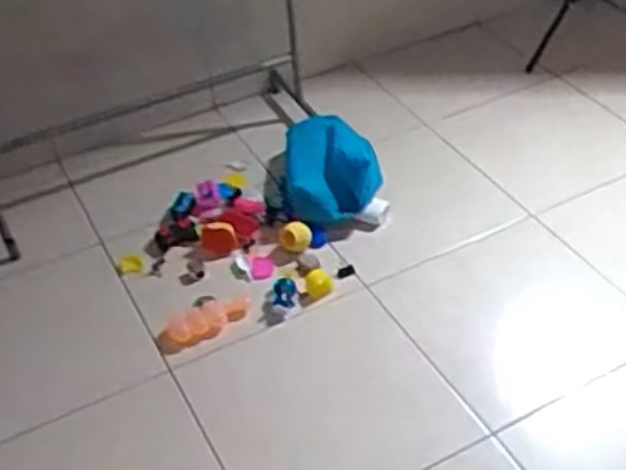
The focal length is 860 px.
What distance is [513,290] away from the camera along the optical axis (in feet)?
6.103

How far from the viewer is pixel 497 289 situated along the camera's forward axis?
1856mm

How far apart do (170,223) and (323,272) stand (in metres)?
0.408

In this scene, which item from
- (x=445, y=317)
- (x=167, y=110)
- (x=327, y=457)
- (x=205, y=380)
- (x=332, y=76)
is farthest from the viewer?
(x=332, y=76)

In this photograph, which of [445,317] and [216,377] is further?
[445,317]

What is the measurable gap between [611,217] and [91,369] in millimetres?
1146

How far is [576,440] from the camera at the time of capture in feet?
4.852

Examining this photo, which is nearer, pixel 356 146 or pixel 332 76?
pixel 356 146

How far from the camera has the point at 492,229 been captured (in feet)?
6.094

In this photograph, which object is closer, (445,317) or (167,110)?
(445,317)

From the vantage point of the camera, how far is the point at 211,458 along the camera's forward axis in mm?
1443

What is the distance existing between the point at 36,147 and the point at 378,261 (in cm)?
93.3

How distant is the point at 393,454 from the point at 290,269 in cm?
49.3

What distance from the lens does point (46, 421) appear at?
1.533 metres

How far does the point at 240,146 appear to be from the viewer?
2.182 metres

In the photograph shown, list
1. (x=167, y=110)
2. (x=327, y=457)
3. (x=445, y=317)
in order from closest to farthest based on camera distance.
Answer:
(x=327, y=457) < (x=445, y=317) < (x=167, y=110)

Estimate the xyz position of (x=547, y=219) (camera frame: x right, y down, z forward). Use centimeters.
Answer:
(52.2, -3.5, 190.2)

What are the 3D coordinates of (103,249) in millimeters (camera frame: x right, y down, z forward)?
(-458, 31, 1899)

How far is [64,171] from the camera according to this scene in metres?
2.162

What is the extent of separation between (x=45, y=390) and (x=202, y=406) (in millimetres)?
302

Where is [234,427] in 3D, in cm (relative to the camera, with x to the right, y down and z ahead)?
(-13.6, 33.3, 149.3)

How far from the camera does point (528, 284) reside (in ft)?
6.113

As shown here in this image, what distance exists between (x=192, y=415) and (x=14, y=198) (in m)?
0.857
